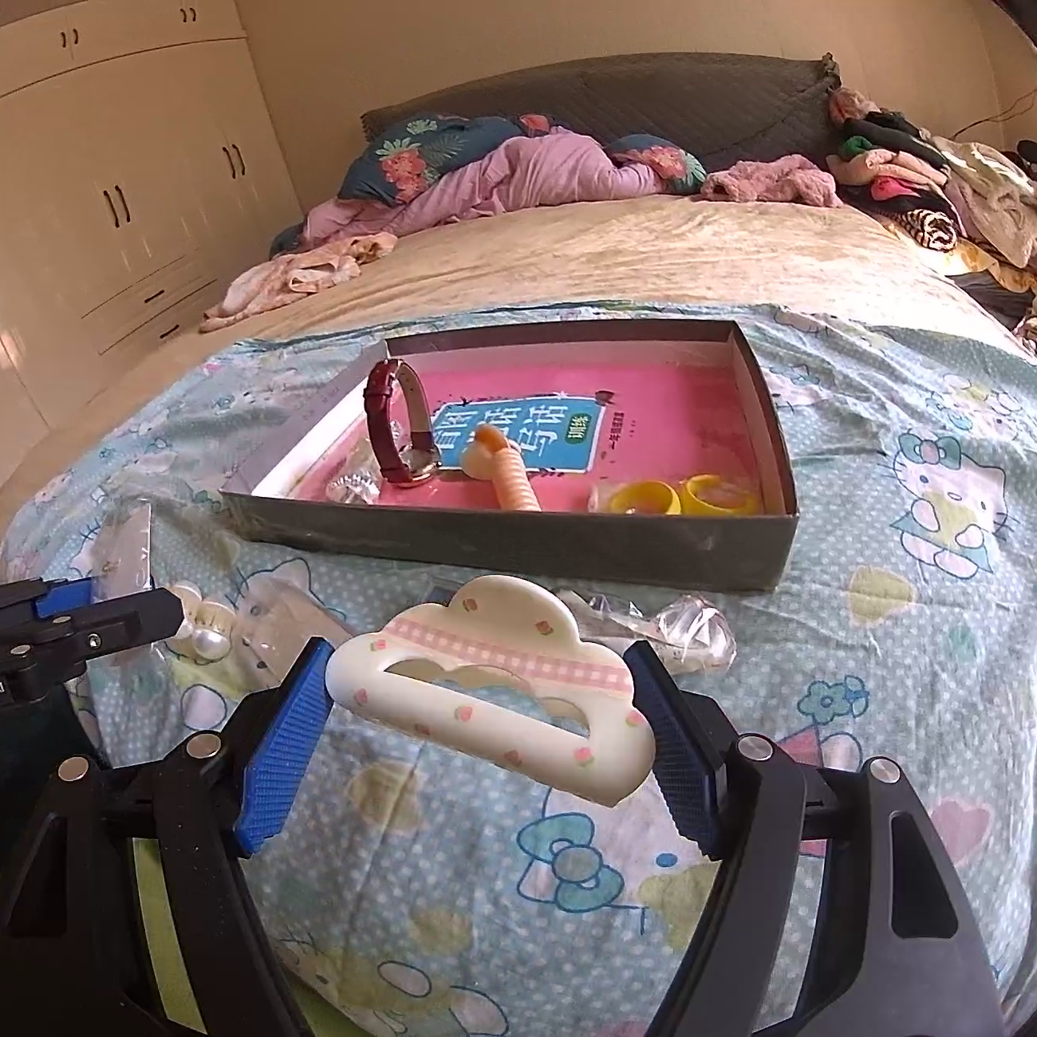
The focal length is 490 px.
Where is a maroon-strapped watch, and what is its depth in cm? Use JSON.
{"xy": [410, 466], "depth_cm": 28.5}
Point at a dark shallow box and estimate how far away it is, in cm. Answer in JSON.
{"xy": [693, 552], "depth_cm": 17.9}
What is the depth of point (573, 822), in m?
0.14
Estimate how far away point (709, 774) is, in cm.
6.7
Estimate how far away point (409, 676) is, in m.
0.11
